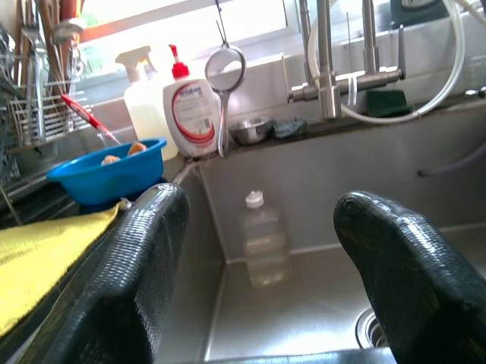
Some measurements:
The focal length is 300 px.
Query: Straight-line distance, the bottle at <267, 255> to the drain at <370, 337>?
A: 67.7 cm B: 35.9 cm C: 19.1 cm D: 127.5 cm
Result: C
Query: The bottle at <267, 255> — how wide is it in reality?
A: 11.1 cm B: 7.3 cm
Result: B
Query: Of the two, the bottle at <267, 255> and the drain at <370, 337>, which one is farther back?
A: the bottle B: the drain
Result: A
